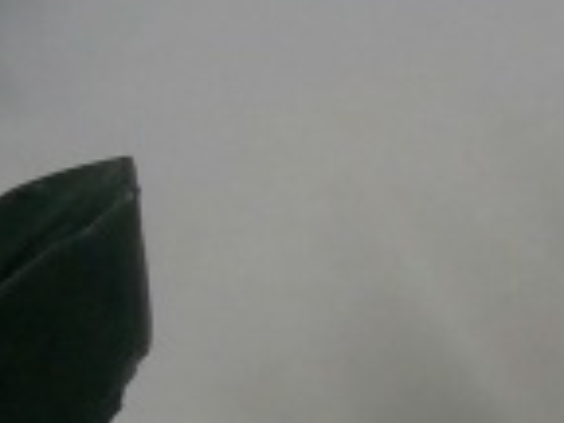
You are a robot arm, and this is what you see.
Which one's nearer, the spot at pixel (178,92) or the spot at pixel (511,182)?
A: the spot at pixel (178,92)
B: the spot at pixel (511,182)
B
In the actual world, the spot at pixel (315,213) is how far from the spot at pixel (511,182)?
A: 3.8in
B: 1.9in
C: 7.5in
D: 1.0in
B
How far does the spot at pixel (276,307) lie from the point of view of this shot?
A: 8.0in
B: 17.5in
A
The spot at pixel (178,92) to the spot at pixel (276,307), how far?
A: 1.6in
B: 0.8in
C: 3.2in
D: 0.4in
C
